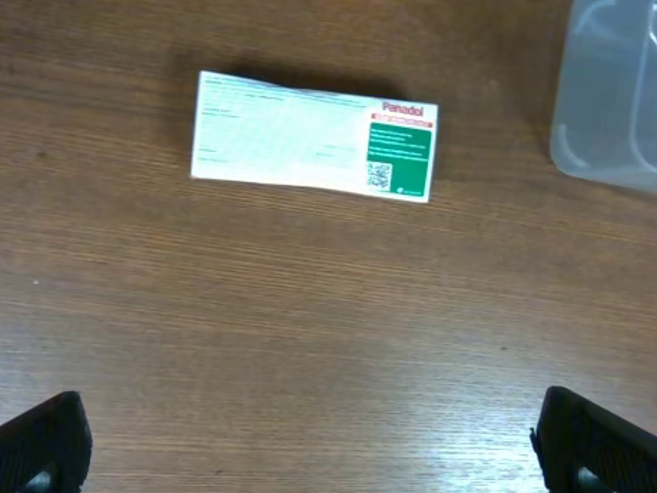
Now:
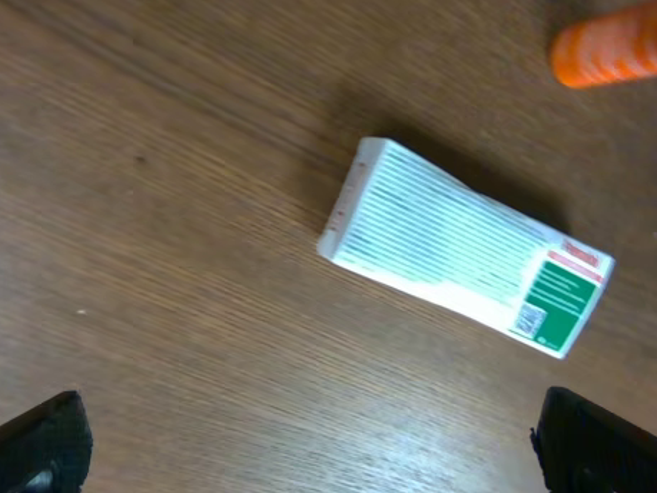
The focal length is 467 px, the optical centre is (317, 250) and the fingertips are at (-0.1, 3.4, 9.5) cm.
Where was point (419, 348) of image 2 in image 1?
[318, 238]
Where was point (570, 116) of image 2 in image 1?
[369, 12]
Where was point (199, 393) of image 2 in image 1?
[146, 324]
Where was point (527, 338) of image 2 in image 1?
[386, 192]
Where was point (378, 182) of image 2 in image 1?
[205, 104]
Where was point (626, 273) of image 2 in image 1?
[480, 122]
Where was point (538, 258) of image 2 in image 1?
[364, 122]
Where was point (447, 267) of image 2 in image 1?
[286, 151]
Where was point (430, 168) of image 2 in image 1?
[243, 81]
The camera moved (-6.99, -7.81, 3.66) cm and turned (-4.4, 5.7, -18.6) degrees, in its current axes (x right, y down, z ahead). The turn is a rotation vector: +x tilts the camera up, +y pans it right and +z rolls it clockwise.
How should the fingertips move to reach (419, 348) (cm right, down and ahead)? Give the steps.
Match in image 1: (318, 238)
Lens distortion: small
Corrected for the turn = (318, 238) rotated by (4.4, -5.7, 18.6) degrees = (282, 196)
Disparity in y = 196 − 348 = -152 px
Pixels from centre = 196 − 250 = -54 px
Depth = (focal length × move down − pixels from centre × move ahead) ÷ disparity = (467 × (-7.81) − (-54) × 3.66) ÷ (-152) = (-3647.27 − (-197.64)) ÷ (-152) = -3449.63 ÷ (-152) = 22.7 cm
Right of the camera = (x − centre x) × depth ÷ focal length = (419 − 317) × 22.7 ÷ 467 = 5.0 cm
Down from the camera = (y − centre y) × depth ÷ focal length = (348 − 250) × 22.7 ÷ 467 = 4.8 cm
From the fingertips = (right, down, depth) − fingertips = (5.0, 4.8, 22.7) − (-0.1, 3.4, 9.5) = (5.1, 1.4, 13.2) cm
Is that point where the fingertips would close? no
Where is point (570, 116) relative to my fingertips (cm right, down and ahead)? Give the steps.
Match in image 1: (369, 12)
Lens distortion: small
Corrected for the turn = (369, 12) rotated by (4.4, -5.7, 18.6) degrees = (405, -8)
Disparity in x = 405 − 570 = -165 px
Pixels from centre = 405 − 317 = 88 px
Depth = (focal length × move right − pixels from centre × move ahead) ÷ disparity = (467 × (-6.99) − 88 × 3.66) ÷ (-165) = (-3264.33 − 322.08) ÷ (-165) = -3586.41 ÷ (-165) = 21.7 cm
Right of the camera ≈ 11.9 cm
Down from the camera ≈ -6.3 cm
From the fingertips = (right, down, depth) − fingertips = (11.9, -6.3, 21.7) − (-0.1, 3.4, 9.5) = (12.0, -9.7, 12.2) cm
Is that point where the fingertips would close? no
